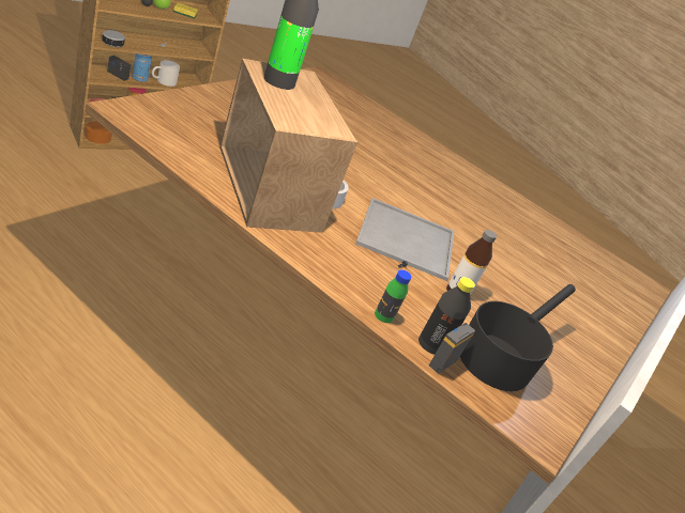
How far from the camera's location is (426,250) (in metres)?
1.68

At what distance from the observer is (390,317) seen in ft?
4.60

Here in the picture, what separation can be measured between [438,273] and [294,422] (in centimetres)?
77.5

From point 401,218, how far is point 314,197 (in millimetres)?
333

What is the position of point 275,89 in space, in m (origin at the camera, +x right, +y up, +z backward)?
(-0.152, 0.381, -1.536)

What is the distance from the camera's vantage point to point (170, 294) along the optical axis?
235.2 centimetres

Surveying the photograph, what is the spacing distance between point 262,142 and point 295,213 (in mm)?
328

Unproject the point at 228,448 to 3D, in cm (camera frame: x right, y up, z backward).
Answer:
(-32.7, -55.2, -193.6)

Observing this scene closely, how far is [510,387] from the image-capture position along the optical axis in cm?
136.0

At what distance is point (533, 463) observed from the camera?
1249mm

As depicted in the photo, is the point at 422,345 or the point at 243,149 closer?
the point at 422,345

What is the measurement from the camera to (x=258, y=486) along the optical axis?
1870mm

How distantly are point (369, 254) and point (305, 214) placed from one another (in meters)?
0.18

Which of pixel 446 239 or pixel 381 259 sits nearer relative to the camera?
pixel 381 259

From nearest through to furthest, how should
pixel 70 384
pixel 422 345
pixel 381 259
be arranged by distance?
1. pixel 422 345
2. pixel 381 259
3. pixel 70 384

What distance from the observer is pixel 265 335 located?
2.35 metres

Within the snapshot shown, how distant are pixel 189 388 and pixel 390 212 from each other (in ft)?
2.75

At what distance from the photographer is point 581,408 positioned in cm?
140.1

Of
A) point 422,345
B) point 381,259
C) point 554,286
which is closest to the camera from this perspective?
point 422,345

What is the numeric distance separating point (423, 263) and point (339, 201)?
262 millimetres

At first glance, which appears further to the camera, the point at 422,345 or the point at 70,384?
the point at 70,384

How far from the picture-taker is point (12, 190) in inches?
98.67

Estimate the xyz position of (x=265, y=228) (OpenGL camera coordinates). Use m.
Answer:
(-0.174, 0.065, -1.535)
